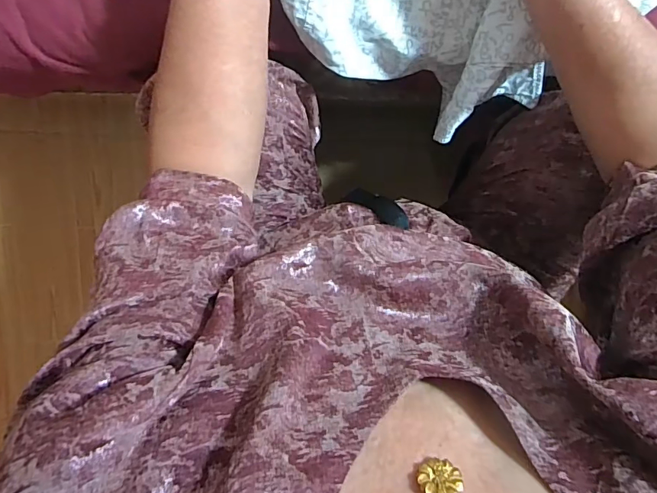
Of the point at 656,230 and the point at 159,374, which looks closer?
the point at 159,374

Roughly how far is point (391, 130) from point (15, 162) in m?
0.716

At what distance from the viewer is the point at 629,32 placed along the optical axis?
11.50 inches

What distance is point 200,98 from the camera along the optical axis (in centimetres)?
31.5

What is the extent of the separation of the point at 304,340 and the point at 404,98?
1.392 ft

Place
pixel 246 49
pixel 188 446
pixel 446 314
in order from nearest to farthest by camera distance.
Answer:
1. pixel 188 446
2. pixel 446 314
3. pixel 246 49

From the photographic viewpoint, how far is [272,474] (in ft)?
0.625

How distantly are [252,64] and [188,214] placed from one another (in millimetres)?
119

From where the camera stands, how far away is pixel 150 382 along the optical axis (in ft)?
0.683

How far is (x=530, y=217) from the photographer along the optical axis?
427mm

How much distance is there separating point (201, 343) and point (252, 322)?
0.114 feet

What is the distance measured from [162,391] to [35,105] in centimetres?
83.6

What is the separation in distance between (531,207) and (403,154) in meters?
0.445

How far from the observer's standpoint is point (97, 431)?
18.7 centimetres

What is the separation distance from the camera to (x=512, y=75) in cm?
43.0

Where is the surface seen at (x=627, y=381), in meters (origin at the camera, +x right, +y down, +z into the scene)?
(0.141, 0.064, 0.204)

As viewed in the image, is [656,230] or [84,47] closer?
[656,230]

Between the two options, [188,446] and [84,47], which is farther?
[84,47]

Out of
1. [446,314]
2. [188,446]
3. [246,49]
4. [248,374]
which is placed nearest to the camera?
[188,446]

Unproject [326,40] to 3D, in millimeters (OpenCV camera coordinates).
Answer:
(-1, -180, 376)

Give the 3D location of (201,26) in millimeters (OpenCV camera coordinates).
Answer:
(-86, -151, 299)

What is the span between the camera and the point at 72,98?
84.3 cm

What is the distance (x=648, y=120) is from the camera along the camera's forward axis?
0.302m
